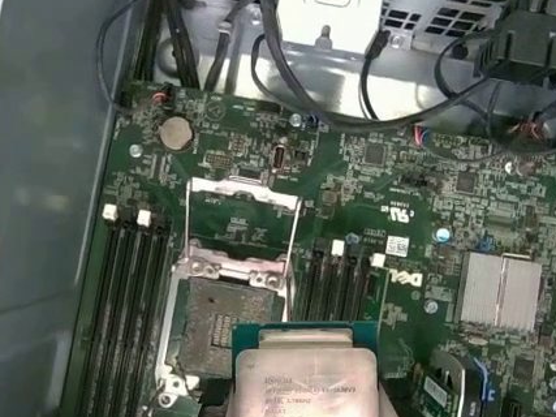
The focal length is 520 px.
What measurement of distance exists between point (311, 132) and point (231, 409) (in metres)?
0.207

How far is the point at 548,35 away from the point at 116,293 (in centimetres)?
27.3

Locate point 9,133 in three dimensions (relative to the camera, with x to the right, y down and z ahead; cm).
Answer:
(-10.9, -3.0, 20.8)

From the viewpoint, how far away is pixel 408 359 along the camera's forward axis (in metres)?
0.312

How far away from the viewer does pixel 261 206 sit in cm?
31.8

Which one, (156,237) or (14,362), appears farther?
(156,237)

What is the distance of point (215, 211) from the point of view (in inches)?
12.53

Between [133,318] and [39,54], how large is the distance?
163 millimetres

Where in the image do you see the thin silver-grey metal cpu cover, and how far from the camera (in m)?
(236, 219), 0.318 m

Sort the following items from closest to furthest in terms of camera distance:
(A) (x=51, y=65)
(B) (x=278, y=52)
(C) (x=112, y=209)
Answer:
(A) (x=51, y=65), (B) (x=278, y=52), (C) (x=112, y=209)

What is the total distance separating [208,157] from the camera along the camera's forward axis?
0.320m

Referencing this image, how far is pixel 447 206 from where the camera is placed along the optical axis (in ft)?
1.040

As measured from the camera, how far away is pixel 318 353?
158mm

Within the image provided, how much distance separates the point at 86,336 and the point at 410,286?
200 mm

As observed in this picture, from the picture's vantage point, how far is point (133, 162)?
32.0 cm

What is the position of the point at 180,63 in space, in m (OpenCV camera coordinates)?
(-0.063, -0.094, 0.331)

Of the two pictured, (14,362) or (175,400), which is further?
(175,400)

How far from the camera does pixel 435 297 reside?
315 millimetres
